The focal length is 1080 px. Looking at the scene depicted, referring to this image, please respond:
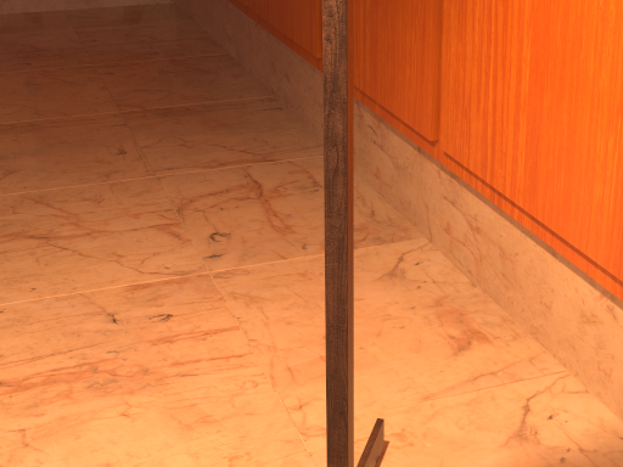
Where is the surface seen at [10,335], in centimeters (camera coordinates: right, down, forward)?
(-60, 20, 222)

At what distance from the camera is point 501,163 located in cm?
207

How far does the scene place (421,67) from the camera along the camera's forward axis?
7.77 feet

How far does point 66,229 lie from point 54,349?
60 centimetres

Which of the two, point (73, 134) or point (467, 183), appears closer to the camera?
point (467, 183)

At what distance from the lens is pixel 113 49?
174 inches

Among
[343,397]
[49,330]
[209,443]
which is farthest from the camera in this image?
[49,330]

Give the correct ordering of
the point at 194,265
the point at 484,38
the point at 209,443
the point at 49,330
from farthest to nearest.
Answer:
1. the point at 194,265
2. the point at 49,330
3. the point at 484,38
4. the point at 209,443

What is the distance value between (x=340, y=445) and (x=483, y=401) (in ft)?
1.61

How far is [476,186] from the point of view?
2238 millimetres

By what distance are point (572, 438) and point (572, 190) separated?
0.42m

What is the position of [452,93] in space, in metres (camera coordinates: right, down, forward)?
(0.29, -0.29, 2.23)

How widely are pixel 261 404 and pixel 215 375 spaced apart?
0.14m

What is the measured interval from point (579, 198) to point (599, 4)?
339mm

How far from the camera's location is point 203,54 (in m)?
4.33

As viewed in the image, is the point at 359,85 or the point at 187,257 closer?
the point at 187,257

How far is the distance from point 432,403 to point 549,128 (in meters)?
0.53

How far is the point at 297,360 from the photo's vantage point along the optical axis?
211cm

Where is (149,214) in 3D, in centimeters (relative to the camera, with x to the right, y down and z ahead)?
(-41, -5, 279)

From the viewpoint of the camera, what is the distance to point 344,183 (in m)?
1.38

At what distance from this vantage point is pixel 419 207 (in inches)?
104

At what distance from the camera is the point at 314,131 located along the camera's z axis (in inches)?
133

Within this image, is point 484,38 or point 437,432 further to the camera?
point 484,38
